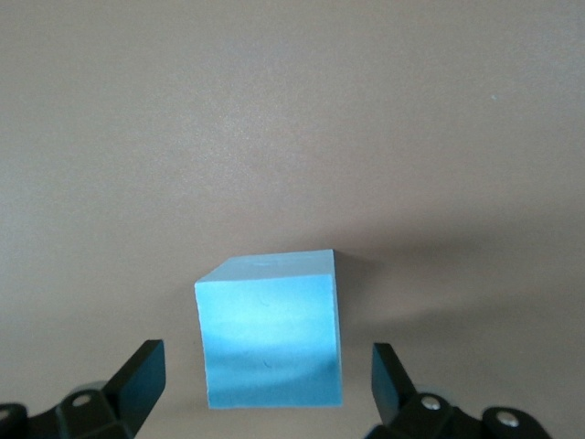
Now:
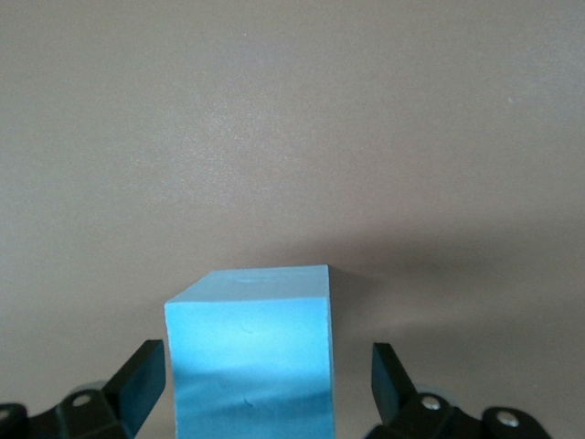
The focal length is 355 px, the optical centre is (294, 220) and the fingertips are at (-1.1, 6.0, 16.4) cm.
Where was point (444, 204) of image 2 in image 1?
[436, 192]
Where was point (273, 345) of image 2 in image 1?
[288, 315]
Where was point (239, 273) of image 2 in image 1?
[254, 258]
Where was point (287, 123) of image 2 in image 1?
[293, 124]
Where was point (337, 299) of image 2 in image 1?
[342, 281]
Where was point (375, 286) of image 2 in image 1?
[376, 270]
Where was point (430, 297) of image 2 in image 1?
[428, 280]
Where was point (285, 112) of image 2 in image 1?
[291, 114]
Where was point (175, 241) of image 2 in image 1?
[197, 232]
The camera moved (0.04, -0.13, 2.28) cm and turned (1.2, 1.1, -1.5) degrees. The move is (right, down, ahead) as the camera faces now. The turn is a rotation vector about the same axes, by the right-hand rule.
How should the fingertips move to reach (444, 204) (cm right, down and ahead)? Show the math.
Same point in image 1: (436, 192)
Lens distortion: small, but the point shifts too little to triangulate reliably
Depth by eye ~ 17.8 cm
Right of the camera = (x - centre x) * depth / focal length = (444 - 294) * 17.8 / 355 = 7.5 cm
Down from the camera = (y - centre y) * depth / focal length = (204 - 220) * 17.8 / 355 = -0.8 cm
From the fingertips = (right, down, depth) - fingertips = (7.5, -0.8, 17.8) - (-1.1, 6.0, 16.4) = (8.6, -6.8, 1.4) cm
Between the fingers? no
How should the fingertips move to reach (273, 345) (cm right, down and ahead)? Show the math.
Same point in image 1: (288, 315)
Lens distortion: small
Corrected for the turn = (288, 315) rotated by (-1.2, -1.1, 1.5) degrees = (279, 323)
Disparity in y = 323 - 345 = -22 px
Pixels from centre = 323 - 220 = 103 px
Depth = (focal length * move down - pixels from centre * move ahead) / disparity = (355 * (-0.13) - 103 * 2.28) / (-22) = (-46.15 - 234.84) / (-22) = -280.99 / (-22) = 12.8 cm
Right of the camera = (x - centre x) * depth / focal length = (273 - 294) * 12.8 / 355 = -0.8 cm
Down from the camera = (y - centre y) * depth / focal length = (345 - 220) * 12.8 / 355 = 4.5 cm
From the fingertips = (right, down, depth) - fingertips = (-0.8, 4.5, 12.8) - (-1.1, 6.0, 16.4) = (0.3, -1.5, -3.6) cm
Between the fingers? no
